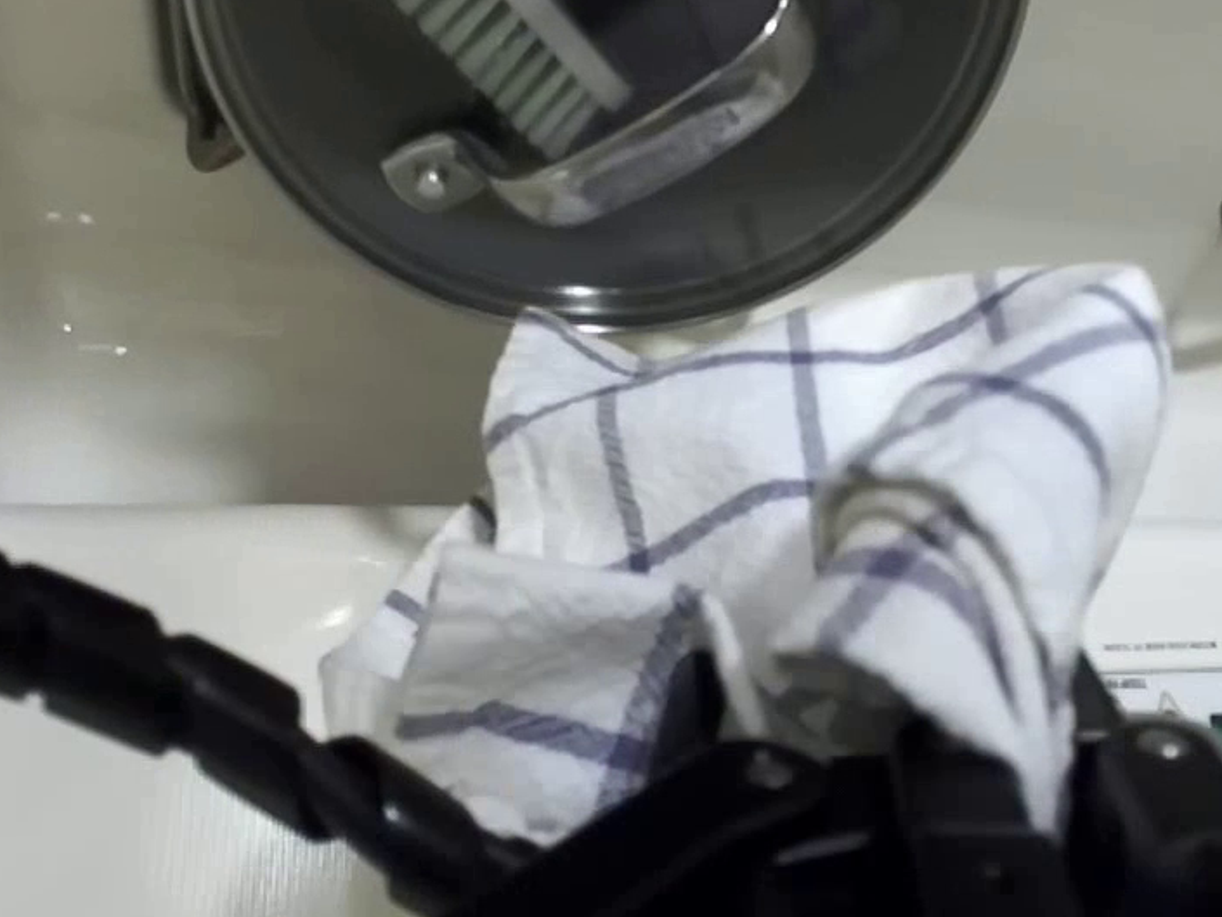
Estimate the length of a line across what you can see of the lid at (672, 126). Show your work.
Physical span ~ 15.8 cm
Opposite edges: (231, 126), (973, 126)
Apparent span = 973 - 231 = 742 px
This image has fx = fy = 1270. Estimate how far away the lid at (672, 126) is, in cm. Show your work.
Depth = focal length * physical span / apparent span = 1270 * 15.8 / 742 = 27.0 cm
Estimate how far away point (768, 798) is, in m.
0.115
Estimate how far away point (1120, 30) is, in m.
0.447
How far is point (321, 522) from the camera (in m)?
0.400
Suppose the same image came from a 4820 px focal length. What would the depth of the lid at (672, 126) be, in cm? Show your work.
Depth = focal length * physical span / apparent span = 4820 * 15.8 / 742 = 102.6 cm
